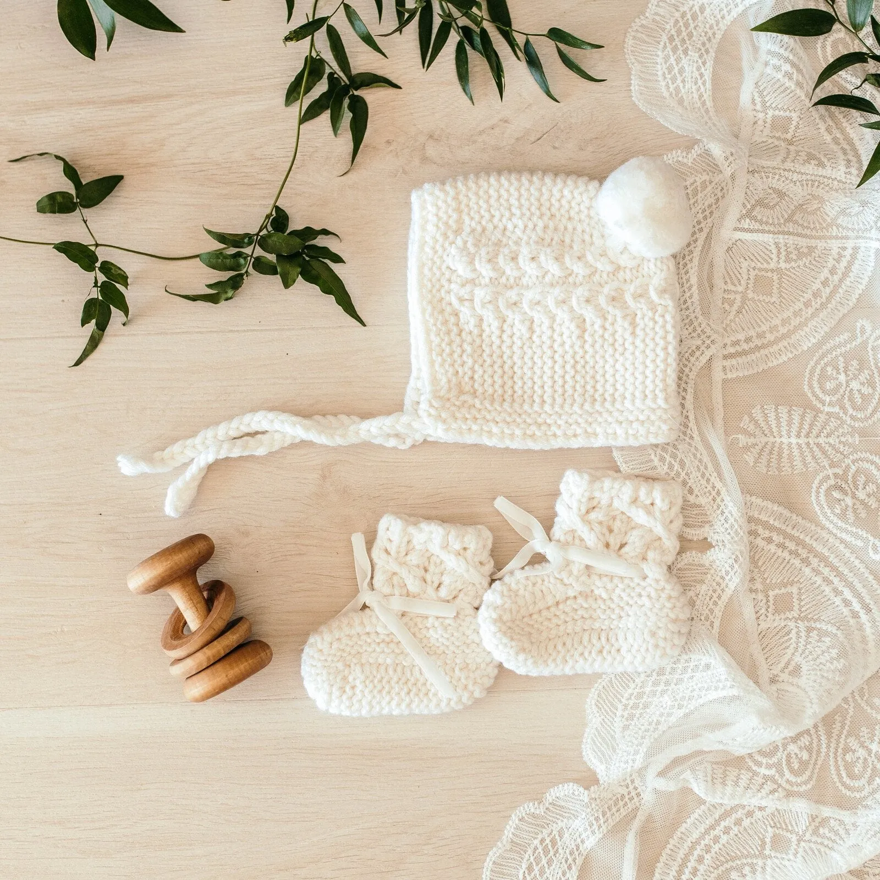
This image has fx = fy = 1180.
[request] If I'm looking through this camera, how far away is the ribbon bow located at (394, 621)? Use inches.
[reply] 23.0 in
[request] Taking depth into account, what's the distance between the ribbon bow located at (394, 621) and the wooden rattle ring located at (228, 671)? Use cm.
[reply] 8.4 cm
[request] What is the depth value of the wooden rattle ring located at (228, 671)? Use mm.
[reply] 557 mm
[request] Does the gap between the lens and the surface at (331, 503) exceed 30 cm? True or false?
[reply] True
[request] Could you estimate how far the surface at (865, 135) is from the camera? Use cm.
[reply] 58.4 cm
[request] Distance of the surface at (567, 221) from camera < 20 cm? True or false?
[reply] False
